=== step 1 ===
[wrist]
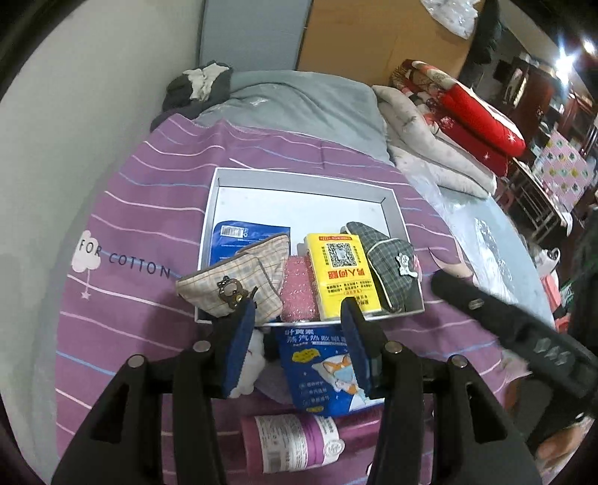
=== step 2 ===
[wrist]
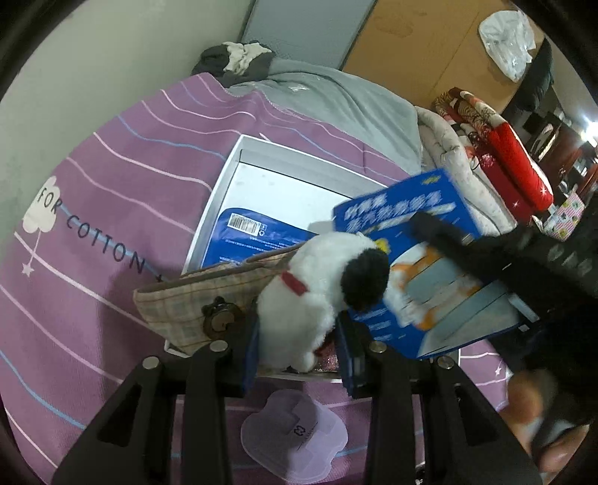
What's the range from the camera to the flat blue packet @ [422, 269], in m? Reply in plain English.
0.111 m from the camera.
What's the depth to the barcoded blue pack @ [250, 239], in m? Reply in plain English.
It's 0.189 m away.
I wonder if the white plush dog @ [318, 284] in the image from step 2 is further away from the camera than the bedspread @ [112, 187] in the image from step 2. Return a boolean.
False
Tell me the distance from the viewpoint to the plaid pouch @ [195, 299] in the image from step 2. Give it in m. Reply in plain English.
Maybe 0.096 m.
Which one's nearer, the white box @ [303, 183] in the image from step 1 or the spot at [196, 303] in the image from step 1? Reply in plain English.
Closer: the spot at [196, 303] in the image from step 1
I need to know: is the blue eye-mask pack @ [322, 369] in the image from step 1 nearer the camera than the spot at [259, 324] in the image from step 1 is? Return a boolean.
True
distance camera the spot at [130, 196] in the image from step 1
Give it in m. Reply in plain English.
The depth is 0.246 m.
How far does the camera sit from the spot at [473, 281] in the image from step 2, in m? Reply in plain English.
The camera is 0.094 m from the spot at [473, 281] in the image from step 2.
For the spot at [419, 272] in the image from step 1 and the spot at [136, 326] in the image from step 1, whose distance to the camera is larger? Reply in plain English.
the spot at [419, 272] in the image from step 1
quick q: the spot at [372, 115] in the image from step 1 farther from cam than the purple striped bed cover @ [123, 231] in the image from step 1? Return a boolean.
True
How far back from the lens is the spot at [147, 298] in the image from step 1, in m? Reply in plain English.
Estimated at 0.192 m.
